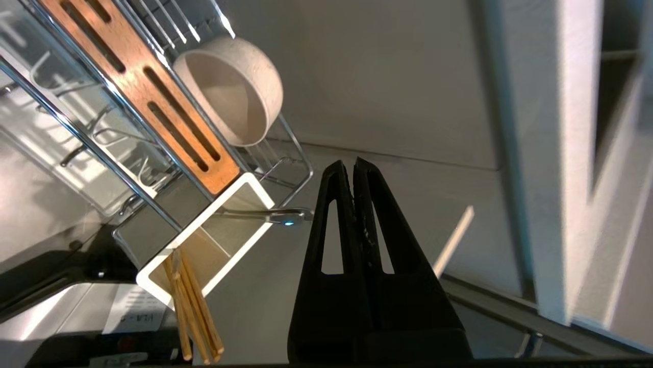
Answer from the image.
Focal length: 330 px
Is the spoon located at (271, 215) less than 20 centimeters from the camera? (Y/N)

N

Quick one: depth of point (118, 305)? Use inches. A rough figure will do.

25

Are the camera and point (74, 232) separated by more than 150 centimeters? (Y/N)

N

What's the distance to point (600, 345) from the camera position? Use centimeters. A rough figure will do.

47

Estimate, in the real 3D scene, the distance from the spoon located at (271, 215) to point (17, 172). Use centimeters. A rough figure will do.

65

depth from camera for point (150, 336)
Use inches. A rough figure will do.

27

